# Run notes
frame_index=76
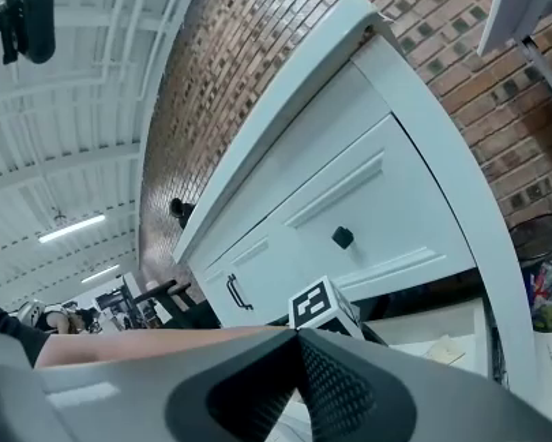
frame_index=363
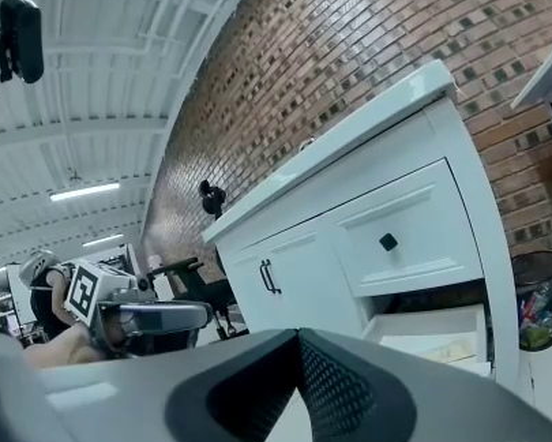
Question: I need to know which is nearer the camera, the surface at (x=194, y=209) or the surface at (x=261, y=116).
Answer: the surface at (x=261, y=116)

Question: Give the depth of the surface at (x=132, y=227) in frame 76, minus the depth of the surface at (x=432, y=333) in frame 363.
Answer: 368.6 cm

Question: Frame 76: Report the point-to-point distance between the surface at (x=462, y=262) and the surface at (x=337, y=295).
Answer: approx. 16.5 cm

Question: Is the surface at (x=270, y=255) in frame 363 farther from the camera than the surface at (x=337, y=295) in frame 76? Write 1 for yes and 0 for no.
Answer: 1

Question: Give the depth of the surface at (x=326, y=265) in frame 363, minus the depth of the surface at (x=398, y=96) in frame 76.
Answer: 31.1 cm

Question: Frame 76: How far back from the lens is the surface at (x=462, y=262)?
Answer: approx. 19.2 cm

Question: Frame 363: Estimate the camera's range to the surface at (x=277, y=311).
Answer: approx. 71.1 cm

